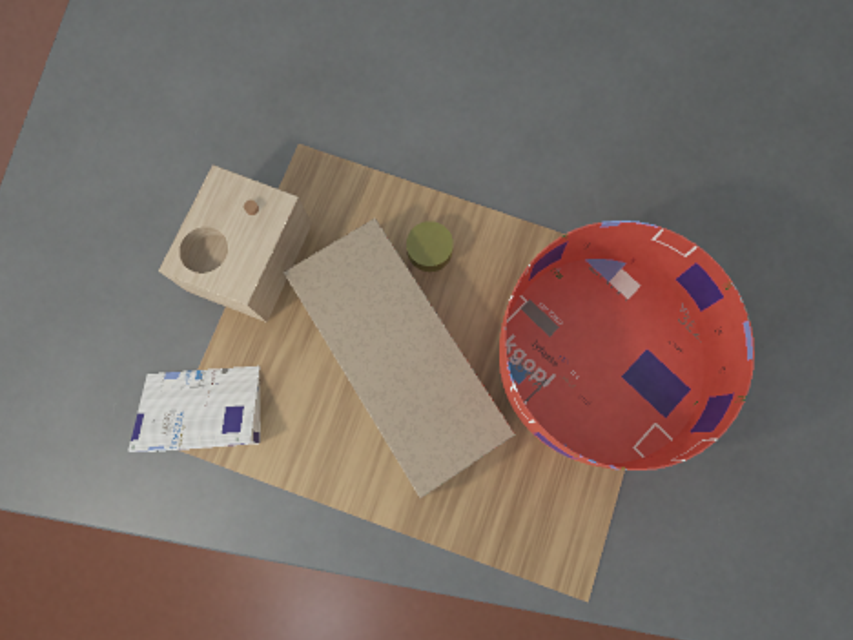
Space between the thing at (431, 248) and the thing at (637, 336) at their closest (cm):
6.6
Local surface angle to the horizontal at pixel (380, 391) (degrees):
0
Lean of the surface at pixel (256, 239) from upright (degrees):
90
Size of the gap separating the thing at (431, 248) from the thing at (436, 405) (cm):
1.0
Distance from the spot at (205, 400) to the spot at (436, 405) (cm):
19.1
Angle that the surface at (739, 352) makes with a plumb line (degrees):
1
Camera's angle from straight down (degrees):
11
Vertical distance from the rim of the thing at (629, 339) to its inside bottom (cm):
9.2
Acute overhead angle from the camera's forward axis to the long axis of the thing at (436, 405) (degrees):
28
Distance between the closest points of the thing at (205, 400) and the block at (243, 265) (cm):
3.7
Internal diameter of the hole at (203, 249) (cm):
3.8
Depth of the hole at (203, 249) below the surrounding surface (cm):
2.3
